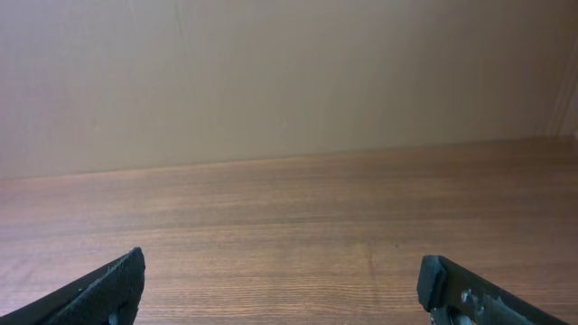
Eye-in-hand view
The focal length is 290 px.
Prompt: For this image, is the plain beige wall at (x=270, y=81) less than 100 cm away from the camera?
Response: Yep

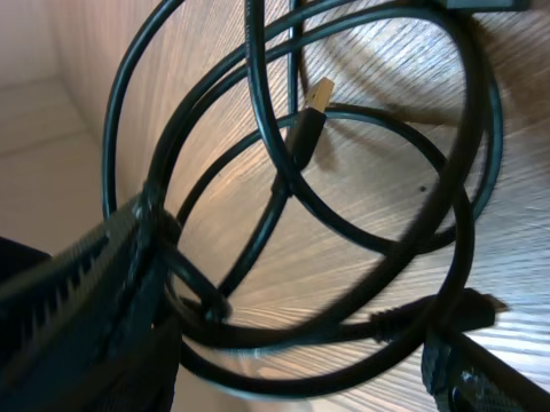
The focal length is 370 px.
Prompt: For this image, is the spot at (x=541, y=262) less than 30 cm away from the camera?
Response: Yep

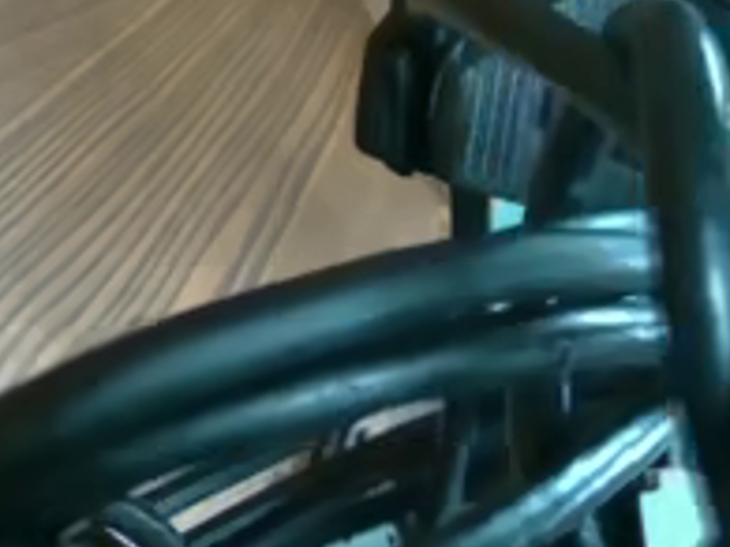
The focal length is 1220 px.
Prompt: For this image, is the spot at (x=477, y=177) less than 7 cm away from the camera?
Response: Nope

